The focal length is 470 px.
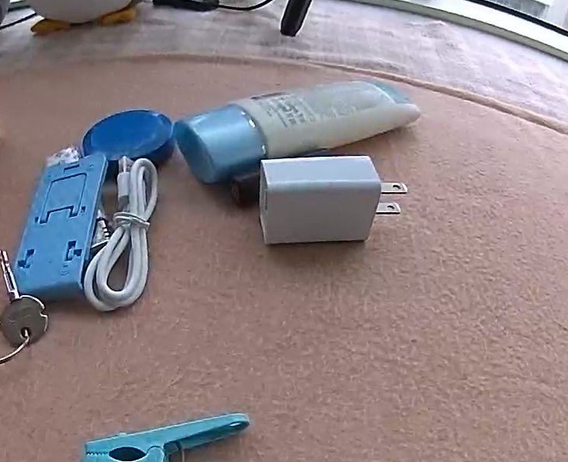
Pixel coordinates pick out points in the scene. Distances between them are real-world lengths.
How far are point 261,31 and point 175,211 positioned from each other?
0.231 metres

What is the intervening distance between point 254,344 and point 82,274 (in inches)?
2.93

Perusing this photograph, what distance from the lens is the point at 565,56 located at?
17.67 inches

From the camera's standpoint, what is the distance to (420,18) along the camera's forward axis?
44.7cm

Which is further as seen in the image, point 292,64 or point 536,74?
point 536,74

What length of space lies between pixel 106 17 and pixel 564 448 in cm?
46.3

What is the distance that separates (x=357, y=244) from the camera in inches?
8.42

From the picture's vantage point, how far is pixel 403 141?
27.4 centimetres

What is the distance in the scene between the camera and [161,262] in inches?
7.82

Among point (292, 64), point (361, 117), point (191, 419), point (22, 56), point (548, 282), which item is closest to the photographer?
point (191, 419)

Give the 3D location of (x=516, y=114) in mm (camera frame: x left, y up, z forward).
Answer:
(-175, 99, 326)

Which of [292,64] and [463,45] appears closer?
[292,64]

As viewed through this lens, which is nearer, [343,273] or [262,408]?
[262,408]

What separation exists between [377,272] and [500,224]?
85mm

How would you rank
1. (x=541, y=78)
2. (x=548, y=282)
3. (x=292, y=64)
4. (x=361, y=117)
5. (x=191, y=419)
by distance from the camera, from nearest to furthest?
(x=191, y=419) → (x=548, y=282) → (x=361, y=117) → (x=292, y=64) → (x=541, y=78)

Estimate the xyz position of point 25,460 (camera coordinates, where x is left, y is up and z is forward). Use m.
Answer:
(0.091, -0.076, 0.135)

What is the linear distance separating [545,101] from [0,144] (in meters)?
0.414

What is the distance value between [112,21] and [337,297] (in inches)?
13.91

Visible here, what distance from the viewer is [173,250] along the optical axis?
0.204m

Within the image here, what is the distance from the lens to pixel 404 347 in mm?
179

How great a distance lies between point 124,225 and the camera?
0.639 feet

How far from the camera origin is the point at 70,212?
19.8cm

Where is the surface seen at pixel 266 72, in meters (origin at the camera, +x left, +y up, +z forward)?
(0.009, 0.112, 0.322)
